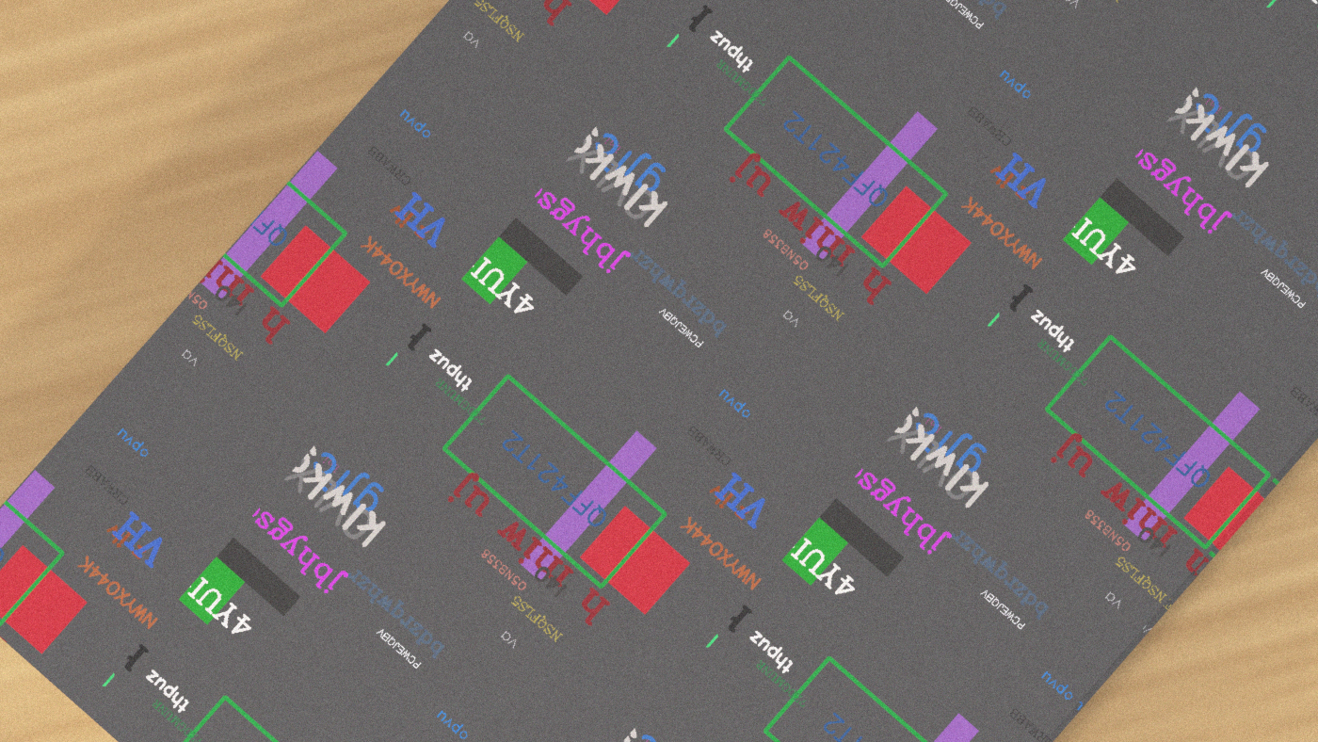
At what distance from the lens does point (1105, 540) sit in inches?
29.25

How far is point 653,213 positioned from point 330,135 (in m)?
0.05

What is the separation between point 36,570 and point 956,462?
135mm

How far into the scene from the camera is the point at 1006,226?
74.6 centimetres

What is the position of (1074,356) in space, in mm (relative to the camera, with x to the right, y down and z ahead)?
(61, -2, 745)

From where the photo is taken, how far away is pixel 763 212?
2.450ft

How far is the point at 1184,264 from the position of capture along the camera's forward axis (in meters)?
0.75

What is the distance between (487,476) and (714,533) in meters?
0.03

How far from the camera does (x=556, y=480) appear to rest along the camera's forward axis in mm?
745

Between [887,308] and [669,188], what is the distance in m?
0.04

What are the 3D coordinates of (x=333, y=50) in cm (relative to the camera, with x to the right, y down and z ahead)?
(-4.9, -4.8, 77.2)

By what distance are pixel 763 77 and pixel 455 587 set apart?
0.09 metres

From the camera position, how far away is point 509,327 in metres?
0.75

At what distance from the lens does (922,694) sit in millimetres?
742

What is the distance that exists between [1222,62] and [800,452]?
3.31 inches

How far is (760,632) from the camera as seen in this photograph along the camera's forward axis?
0.74 meters

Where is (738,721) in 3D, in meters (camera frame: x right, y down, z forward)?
(0.012, 0.051, 0.742)

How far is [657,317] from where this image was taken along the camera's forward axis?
74.6 centimetres
